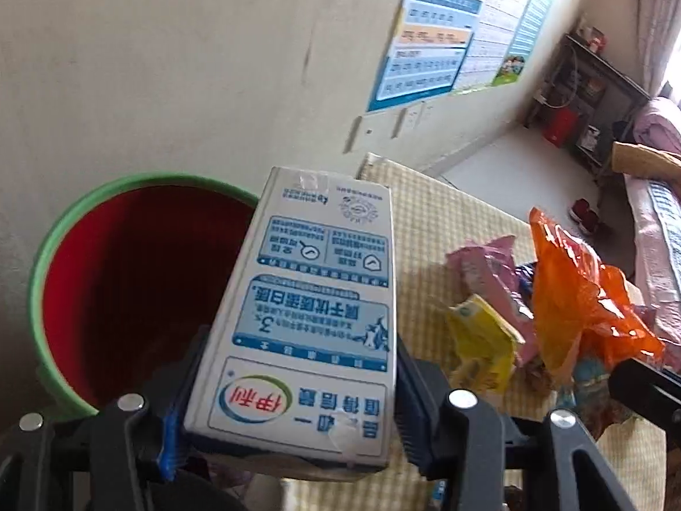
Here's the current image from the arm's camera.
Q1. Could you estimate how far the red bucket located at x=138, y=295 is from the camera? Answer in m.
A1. about 0.401 m

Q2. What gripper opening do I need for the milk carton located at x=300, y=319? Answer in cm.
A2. about 5.0 cm

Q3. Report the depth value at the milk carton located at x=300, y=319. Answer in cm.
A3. about 9.8 cm

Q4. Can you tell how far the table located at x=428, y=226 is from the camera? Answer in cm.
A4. about 39.7 cm

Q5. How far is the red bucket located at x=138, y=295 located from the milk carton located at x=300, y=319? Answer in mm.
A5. about 363 mm

